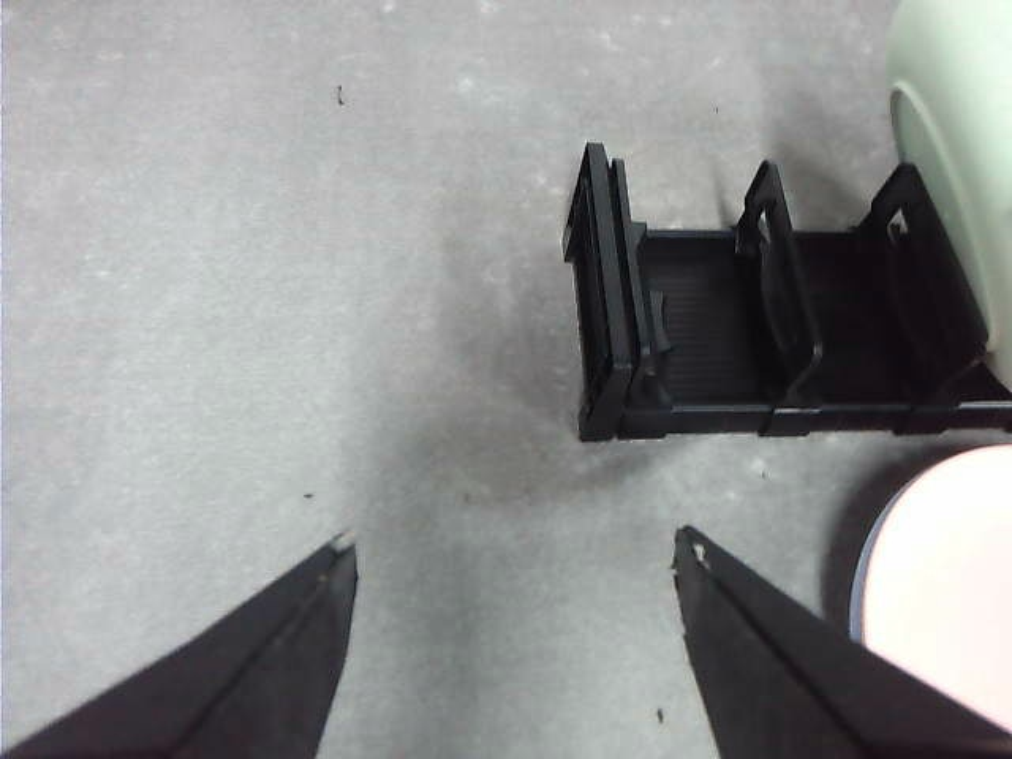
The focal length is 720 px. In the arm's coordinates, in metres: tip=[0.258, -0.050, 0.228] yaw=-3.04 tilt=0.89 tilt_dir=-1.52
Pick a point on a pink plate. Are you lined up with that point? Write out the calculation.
Pink plate: pixel (949, 587)
Going straight down, the gripper lands at: (487, 702)
Gap right in the picture ≈ 0.211 m
Gap up in the picture ≈ 0.050 m
Picture right, in the arm's axes = (cos(yaw), sin(yaw)) = (cos(-3.04), sin(-3.04)) = (-0.995, -0.101)
Picture up, in the arm's axes = (-sin(yaw), cos(yaw)) = (0.101, -0.995)
Move = gap right · picture right + gap up · picture up = 0.211 · (-0.995, -0.101) + 0.050 · (0.101, -0.995) = (-0.205, -0.071) m
Goal = tip + move = (0.258, -0.050) + (-0.205, -0.071) = (0.053, -0.121) m
Distance to move = √((-0.205)² + (-0.071)²) = 0.217 m
Lined up (within 0.02 m)? 0.217 ≥ 0.02, so no
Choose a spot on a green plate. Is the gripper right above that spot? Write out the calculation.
Green plate: pixel (957, 143)
Going straight down, the gripper lands at: (487, 702)
Gap right in the picture ≈ 0.167 m
Gap up in the picture ≈ 0.176 m
Picture right, in the arm's axes = (cos(yaw), sin(yaw)) = (cos(-3.04), sin(-3.04)) = (-0.995, -0.101)
Picture up, in the arm's axes = (-sin(yaw), cos(yaw)) = (0.101, -0.995)
Move = gap right · picture right + gap up · picture up = 0.167 · (-0.995, -0.101) + 0.176 · (0.101, -0.995) = (-0.148, -0.192) m
Goal = tip + move = (0.258, -0.050) + (-0.148, -0.192) = (0.110, -0.242) m
Distance to move = √((-0.148)² + (-0.192)²) = 0.242 m
Lined up (within 0.02 m)? 0.242 ≥ 0.02, so no
